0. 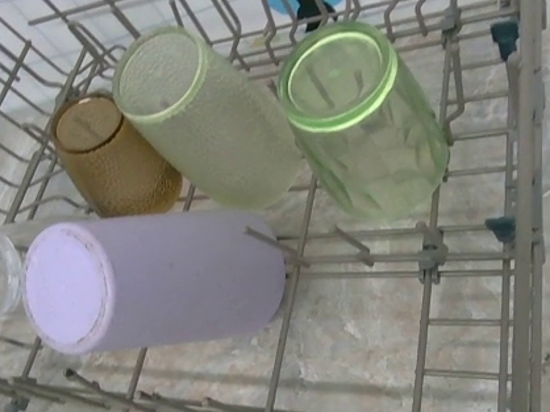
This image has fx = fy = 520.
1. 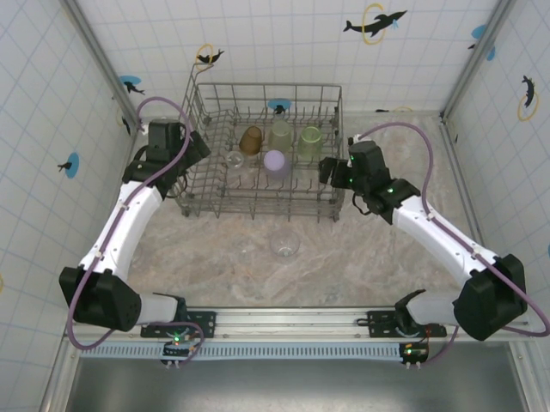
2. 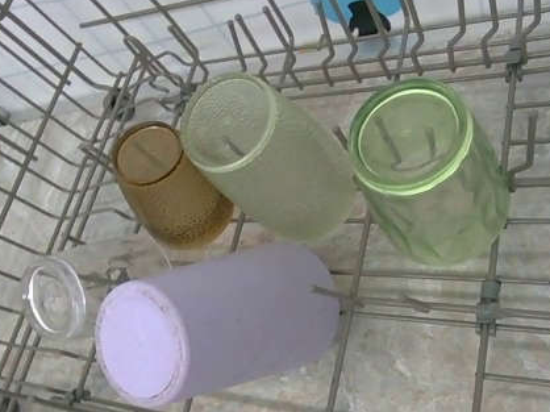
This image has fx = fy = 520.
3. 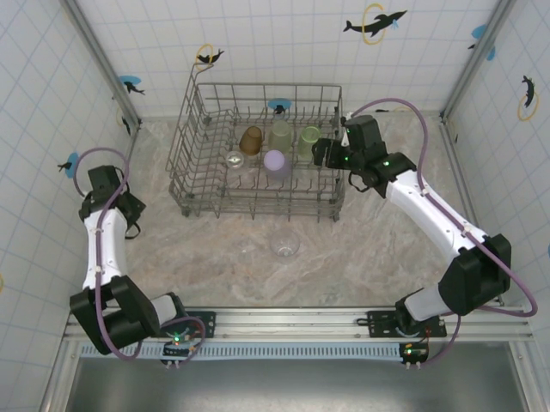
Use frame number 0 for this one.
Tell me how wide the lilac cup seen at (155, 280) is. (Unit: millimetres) The lilac cup seen at (155, 280): about 66 mm.
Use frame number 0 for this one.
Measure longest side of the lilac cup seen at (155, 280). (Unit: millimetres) Around 142 mm, longest side.
